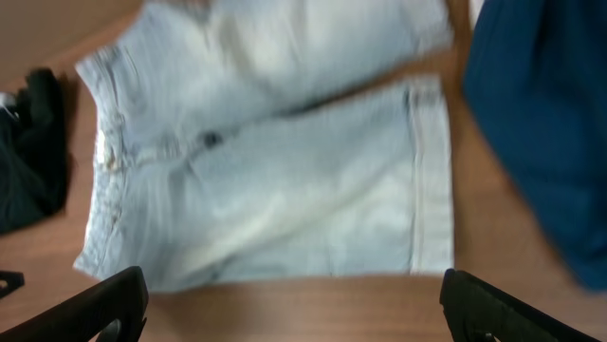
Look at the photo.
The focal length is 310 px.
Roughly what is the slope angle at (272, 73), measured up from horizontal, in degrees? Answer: approximately 0 degrees
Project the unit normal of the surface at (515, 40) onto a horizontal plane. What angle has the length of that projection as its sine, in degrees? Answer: approximately 14 degrees
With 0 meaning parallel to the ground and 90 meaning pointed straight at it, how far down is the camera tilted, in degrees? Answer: approximately 66 degrees
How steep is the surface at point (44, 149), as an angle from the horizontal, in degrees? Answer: approximately 79 degrees
